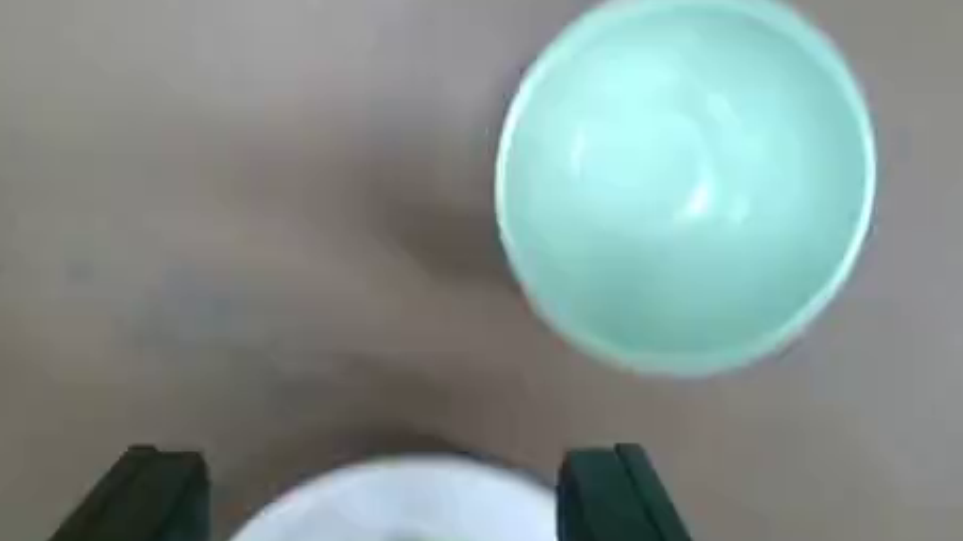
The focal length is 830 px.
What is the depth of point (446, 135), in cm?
30.8
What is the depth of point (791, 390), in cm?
32.4
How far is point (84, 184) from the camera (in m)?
0.31
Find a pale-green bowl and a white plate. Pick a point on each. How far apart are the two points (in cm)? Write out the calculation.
Pale-green bowl: at (687, 152), depth ~ 30.0 cm
White plate: at (352, 525), depth ~ 31.9 cm
Offset in the image plane ~ 19.0 cm
Depth offset = 31.9 - 30.0 = 1.9 cm
Distance = sqrt(offset in the image plane**2 + depth offset**2) = sqrt(19.0**2 + 1.9**2) = 19.1 cm
